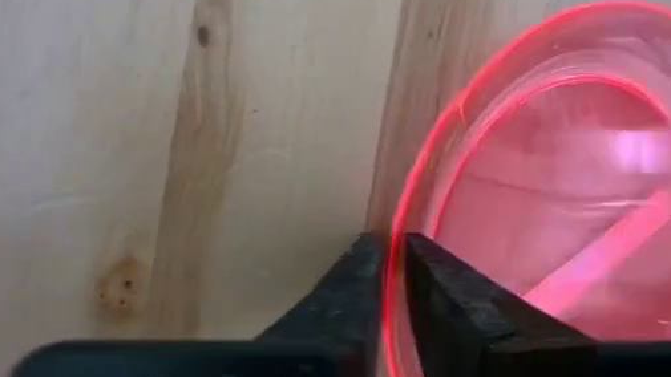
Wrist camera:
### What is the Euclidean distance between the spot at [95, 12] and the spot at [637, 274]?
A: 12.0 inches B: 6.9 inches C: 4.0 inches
B

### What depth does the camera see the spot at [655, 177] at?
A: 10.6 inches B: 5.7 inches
B

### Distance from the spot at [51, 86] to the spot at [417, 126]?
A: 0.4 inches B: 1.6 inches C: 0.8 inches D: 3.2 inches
D

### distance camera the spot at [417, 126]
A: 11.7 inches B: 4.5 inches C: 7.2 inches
B

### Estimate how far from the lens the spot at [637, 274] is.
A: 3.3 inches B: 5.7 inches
B

